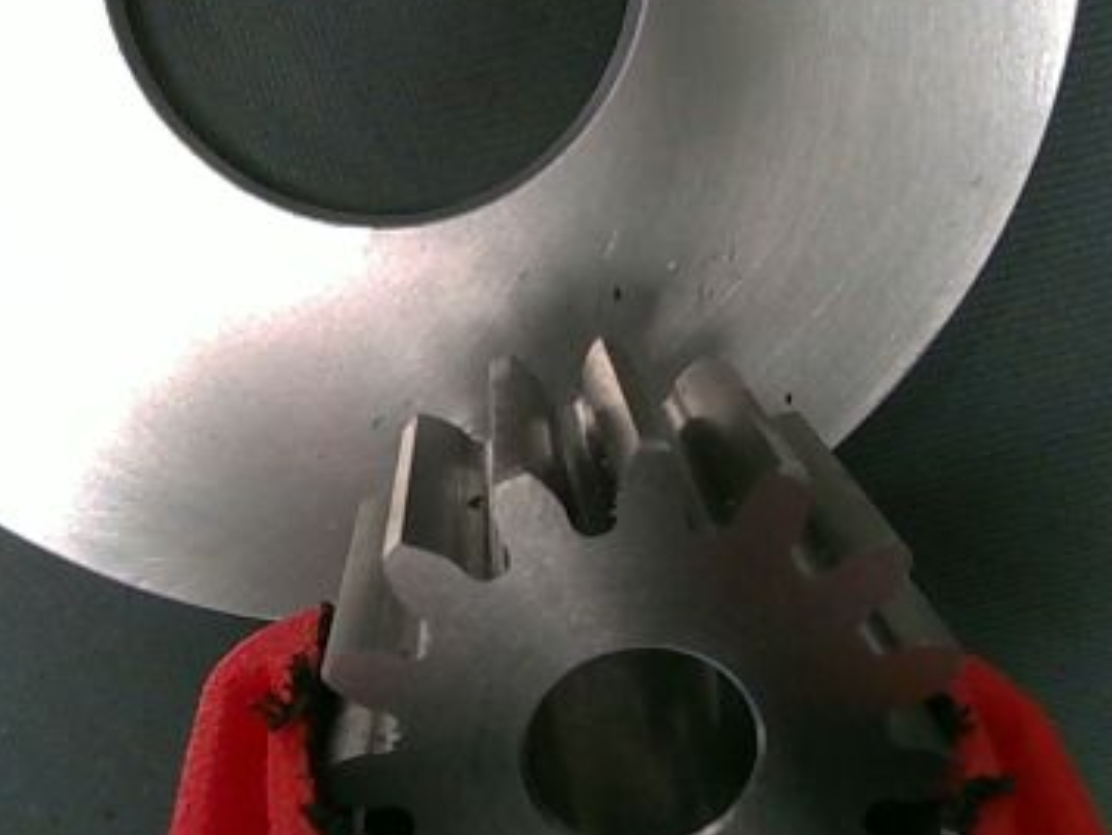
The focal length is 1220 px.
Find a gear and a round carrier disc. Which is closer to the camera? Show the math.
Gear: pixel (615, 777), depth ≈ 8.3 cm
Round carrier disc: pixel (160, 362), depth ≈ 12.0 cm
Depths: 8.3 < 12.0
Closer: gear
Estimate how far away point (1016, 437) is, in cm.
13.8
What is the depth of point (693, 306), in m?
0.123
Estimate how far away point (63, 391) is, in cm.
12.0
